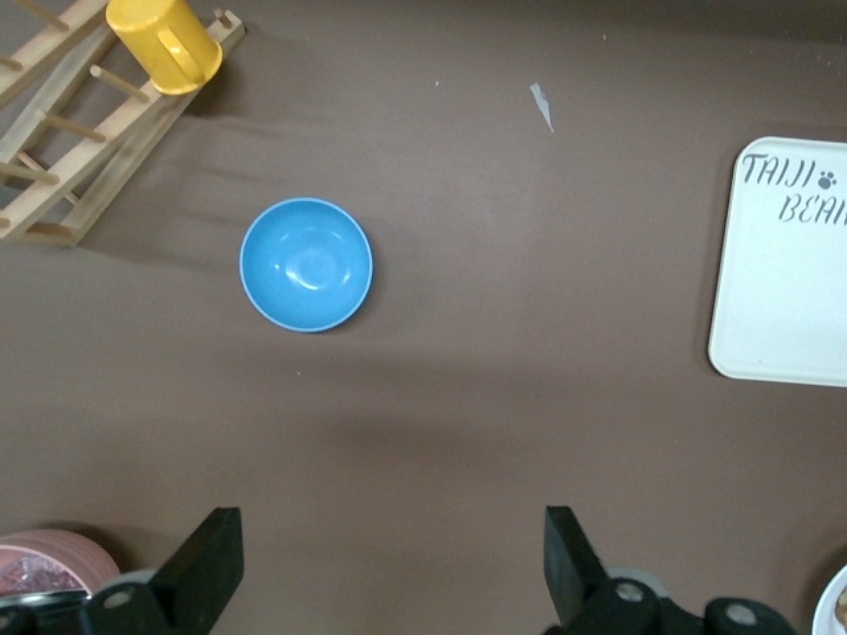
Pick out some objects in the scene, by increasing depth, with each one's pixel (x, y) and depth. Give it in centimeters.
- yellow mug: [172, 45]; 44.0 cm
- wooden mug rack: [20, 221]; 48.1 cm
- pink bowl: [82, 557]; 53.8 cm
- blue bowl: [306, 265]; 55.6 cm
- white rectangular tray: [780, 314]; 57.3 cm

